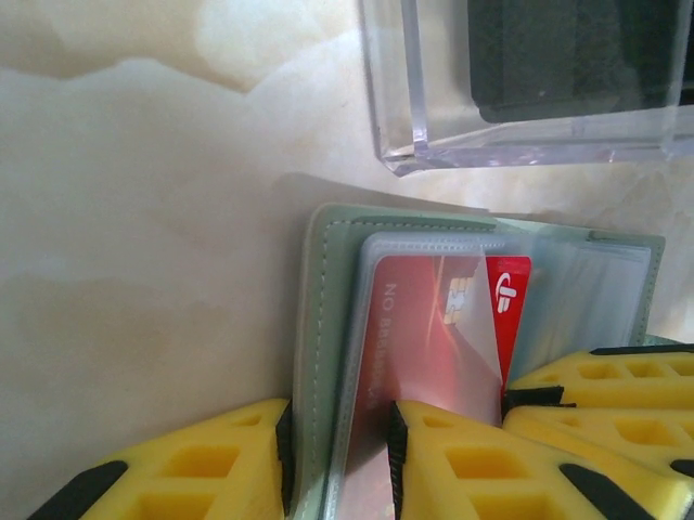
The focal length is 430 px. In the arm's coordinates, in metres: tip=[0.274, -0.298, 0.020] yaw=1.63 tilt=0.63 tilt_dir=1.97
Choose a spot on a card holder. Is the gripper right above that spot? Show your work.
Card holder: pixel (323, 304)
Spot straight below the gripper: (343, 419)
Gap right in the picture ≈ -0.005 m
Gap up in the picture ≈ 0.027 m
Picture right, in the arm's axes = (cos(yaw), sin(yaw)) = (cos(1.63), sin(1.63)) = (-0.059, 0.998)
Picture up, in the arm's axes = (-sin(yaw), cos(yaw)) = (-0.998, -0.059)
Move = gap right × picture right + gap up × picture up = -0.005 × (-0.059, 0.998) + 0.027 × (-0.998, -0.059) = (-0.027, -0.007) m
Goal = tip + move = (0.274, -0.298) + (-0.027, -0.007) = (0.247, -0.305) m
Length of the move = √((-0.027)² + (-0.007)²) = 0.028 m
Lined up (within 0.02 m)? 0.028 ≥ 0.02, so no
